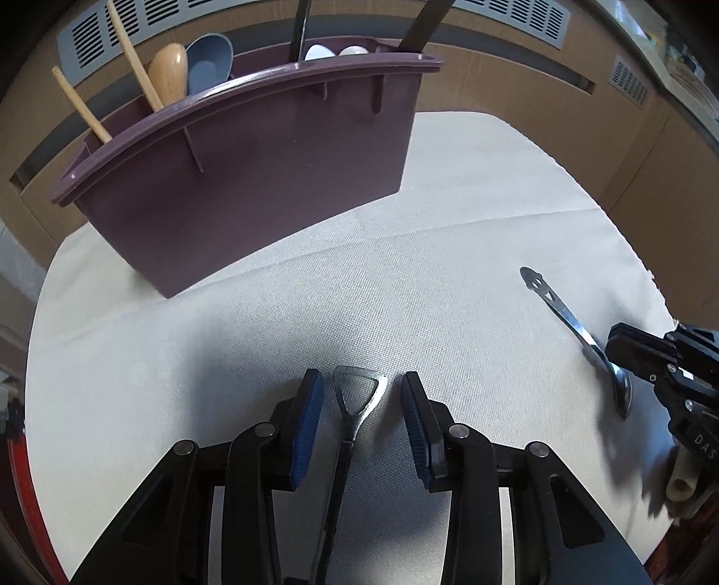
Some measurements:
What's the distance to the point at (251,177) from the camera position? 11.5 centimeters
What's the distance to the point at (570,434) from the camera position? 10.9 centimeters
What's the distance to the point at (433,352) from the camera position? 13.4 centimeters
What's the distance to the point at (530,402) from the camera position? 12.0 centimeters
What's the distance to the point at (241,337) from the camera position? 13.4 centimeters
What's the distance to the point at (350,400) from the camera position? 12.2 centimeters
Camera-to-point at (485,409) range? 12.0 centimeters
